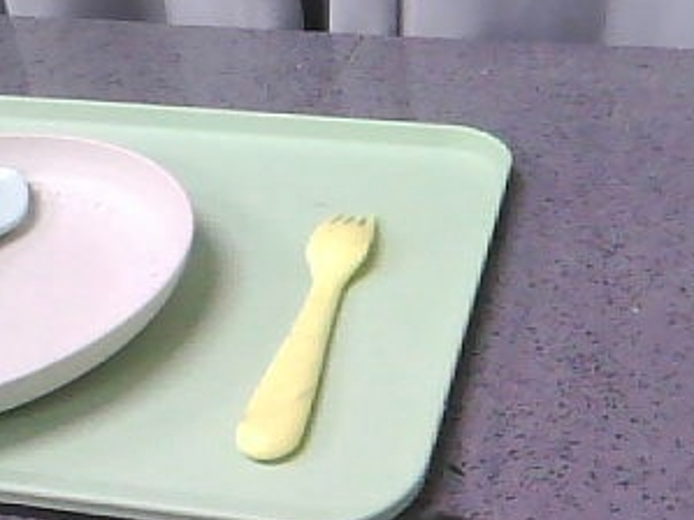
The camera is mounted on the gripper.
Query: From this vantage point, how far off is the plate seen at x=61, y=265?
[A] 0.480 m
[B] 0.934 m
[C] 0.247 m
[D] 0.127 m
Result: [A]
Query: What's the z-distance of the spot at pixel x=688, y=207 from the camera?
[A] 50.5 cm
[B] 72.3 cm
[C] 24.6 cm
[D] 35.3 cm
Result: [A]
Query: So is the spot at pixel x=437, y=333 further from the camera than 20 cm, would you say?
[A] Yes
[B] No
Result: [A]
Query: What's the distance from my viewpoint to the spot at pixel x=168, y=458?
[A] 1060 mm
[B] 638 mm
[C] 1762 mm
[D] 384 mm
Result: [D]
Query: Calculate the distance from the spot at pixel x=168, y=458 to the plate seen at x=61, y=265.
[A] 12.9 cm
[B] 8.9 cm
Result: [A]
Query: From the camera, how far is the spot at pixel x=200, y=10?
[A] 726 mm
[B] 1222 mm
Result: [A]
